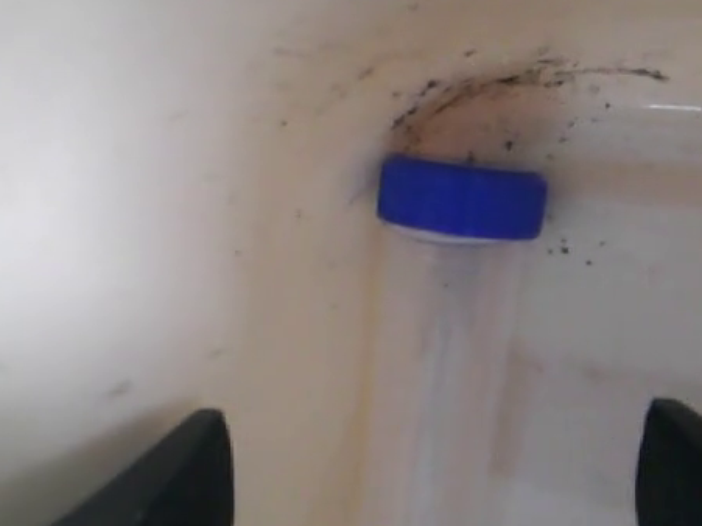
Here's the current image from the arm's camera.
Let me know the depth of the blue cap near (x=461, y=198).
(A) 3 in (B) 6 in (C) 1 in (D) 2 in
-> B
